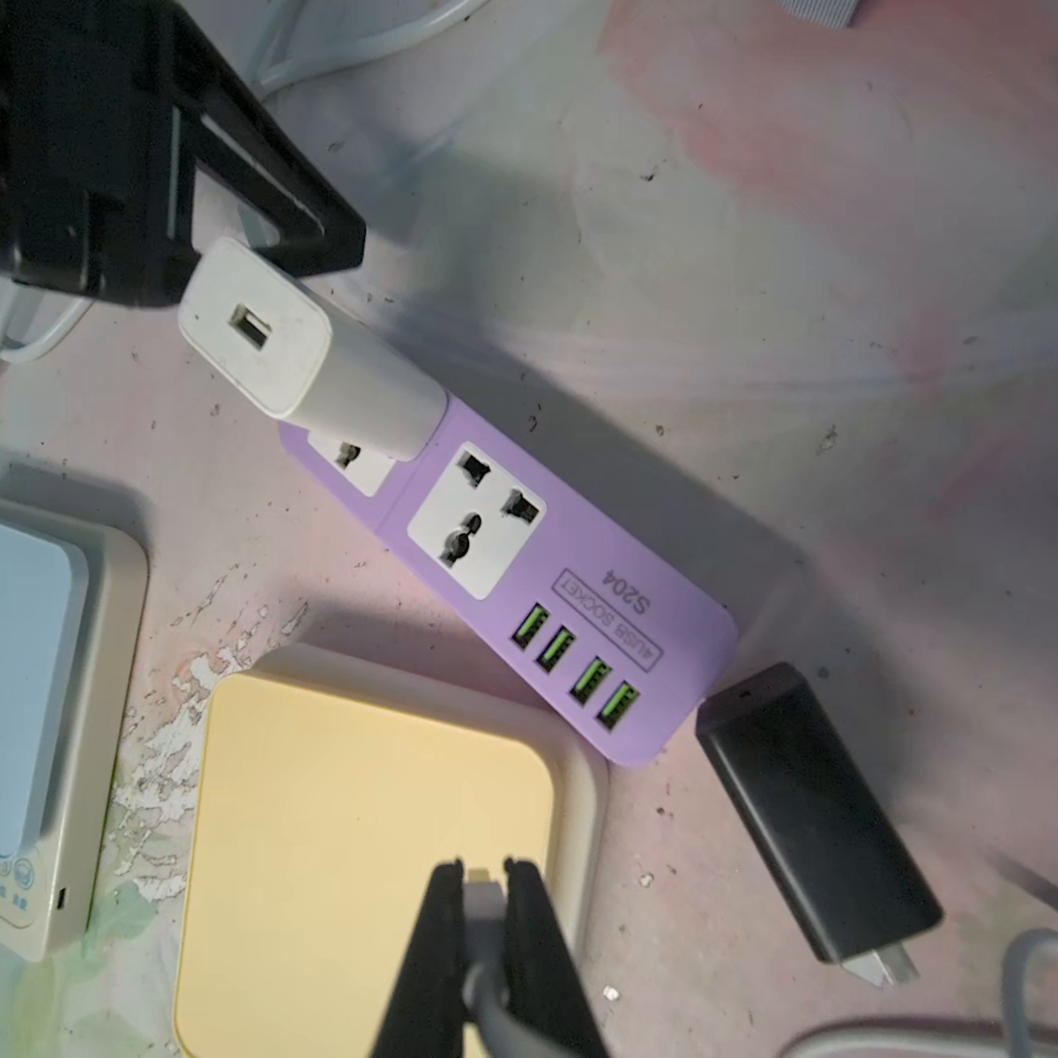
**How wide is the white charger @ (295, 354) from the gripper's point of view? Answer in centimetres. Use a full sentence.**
From the image, the width of the white charger @ (295, 354) is estimated at 2.9 centimetres.

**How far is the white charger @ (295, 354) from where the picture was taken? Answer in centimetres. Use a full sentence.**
In camera coordinates, the white charger @ (295, 354) has a depth of 14.1 centimetres.

